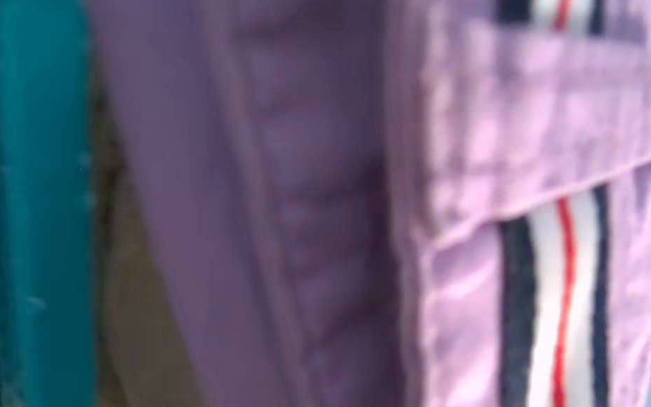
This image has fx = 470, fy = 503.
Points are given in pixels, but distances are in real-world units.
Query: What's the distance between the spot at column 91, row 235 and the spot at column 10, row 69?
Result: 0.038 m
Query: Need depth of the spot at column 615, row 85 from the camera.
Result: 0.052 m
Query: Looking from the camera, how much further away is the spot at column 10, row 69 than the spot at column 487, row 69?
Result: 0.067 m
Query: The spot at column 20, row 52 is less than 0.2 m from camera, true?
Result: Yes
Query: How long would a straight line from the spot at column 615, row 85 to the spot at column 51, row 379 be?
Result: 0.141 m
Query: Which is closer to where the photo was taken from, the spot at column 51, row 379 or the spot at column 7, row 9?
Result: The spot at column 7, row 9
